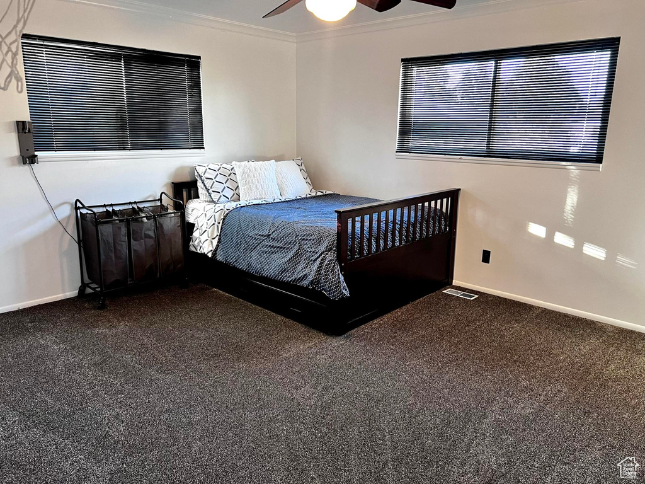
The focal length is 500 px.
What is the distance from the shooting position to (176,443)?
2057mm

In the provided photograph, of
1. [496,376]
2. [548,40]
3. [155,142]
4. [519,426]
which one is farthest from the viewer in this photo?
[155,142]

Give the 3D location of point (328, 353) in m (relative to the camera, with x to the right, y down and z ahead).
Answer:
(0.03, 0.65, 2.90)

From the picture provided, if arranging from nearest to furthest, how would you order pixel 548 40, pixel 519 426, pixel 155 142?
pixel 519 426
pixel 548 40
pixel 155 142

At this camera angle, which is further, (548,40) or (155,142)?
(155,142)

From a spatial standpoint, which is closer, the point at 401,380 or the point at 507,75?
the point at 401,380

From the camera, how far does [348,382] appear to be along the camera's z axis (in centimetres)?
257

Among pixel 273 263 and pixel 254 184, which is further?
pixel 254 184

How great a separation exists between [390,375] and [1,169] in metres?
2.87

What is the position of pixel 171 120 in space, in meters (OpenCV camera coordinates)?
(-1.27, -1.02, 4.16)

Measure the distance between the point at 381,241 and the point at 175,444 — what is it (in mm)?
1874

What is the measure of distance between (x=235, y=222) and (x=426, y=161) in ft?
5.42

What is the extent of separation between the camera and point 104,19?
11.9 feet

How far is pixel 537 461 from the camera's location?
1.96 metres

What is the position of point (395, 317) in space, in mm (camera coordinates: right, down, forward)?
(507, 524, 3428)

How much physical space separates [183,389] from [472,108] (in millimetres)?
2885

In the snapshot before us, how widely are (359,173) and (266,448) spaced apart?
3.05 m

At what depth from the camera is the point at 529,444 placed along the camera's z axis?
2.07m

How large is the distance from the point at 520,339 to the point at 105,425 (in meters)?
2.39

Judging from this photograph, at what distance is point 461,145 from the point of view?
3.93 m

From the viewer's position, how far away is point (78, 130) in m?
3.65

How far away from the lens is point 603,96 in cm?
320

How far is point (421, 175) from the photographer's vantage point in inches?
165
